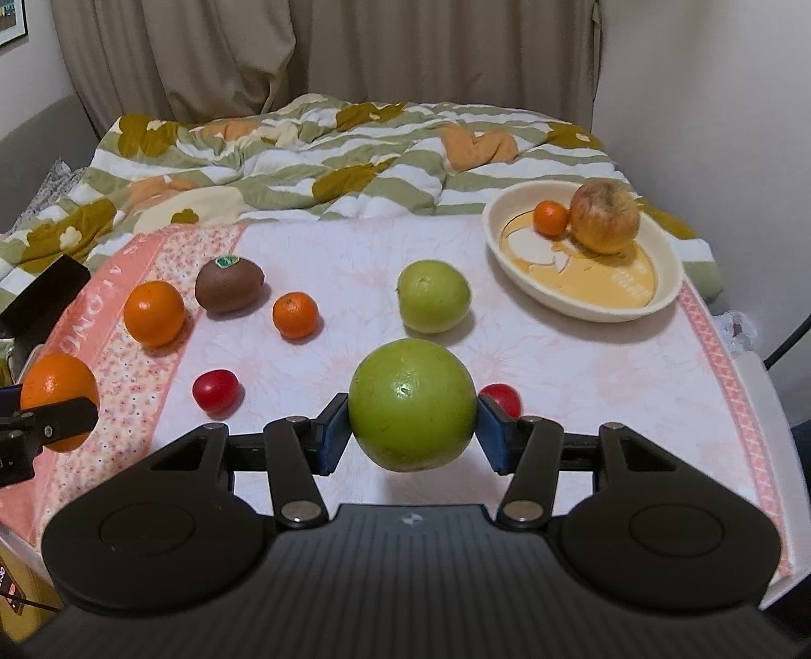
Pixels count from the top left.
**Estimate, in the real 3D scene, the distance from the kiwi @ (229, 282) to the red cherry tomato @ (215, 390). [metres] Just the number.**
0.097

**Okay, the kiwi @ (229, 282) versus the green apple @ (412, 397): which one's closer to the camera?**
green apple

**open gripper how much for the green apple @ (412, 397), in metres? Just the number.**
0.042

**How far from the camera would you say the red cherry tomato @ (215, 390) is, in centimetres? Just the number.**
23.2

